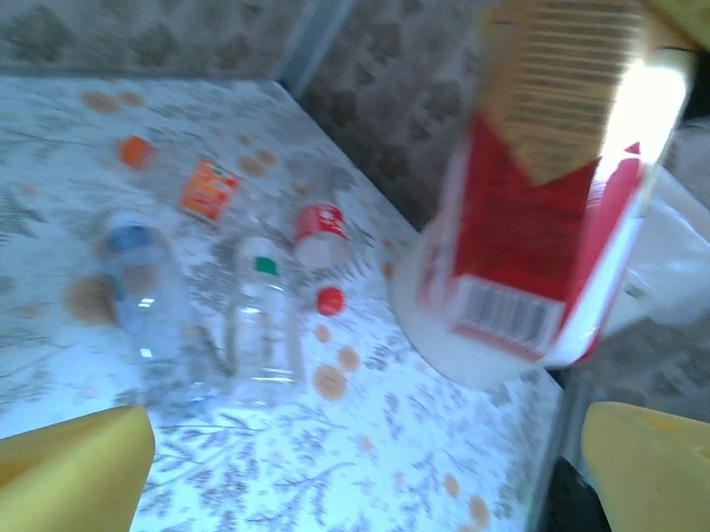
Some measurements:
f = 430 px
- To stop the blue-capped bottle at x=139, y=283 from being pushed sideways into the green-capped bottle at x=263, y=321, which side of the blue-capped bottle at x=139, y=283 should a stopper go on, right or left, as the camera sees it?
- Right
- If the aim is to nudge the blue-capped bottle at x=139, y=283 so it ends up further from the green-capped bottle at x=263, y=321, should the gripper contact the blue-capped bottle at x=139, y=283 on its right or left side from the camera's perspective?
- Right
